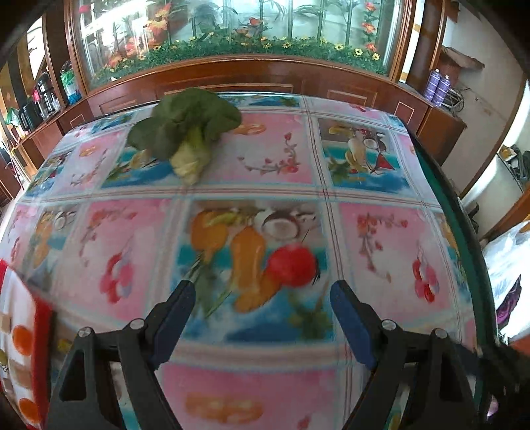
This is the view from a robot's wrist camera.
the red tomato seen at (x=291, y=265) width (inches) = 1.3
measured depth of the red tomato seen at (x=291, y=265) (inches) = 5.1
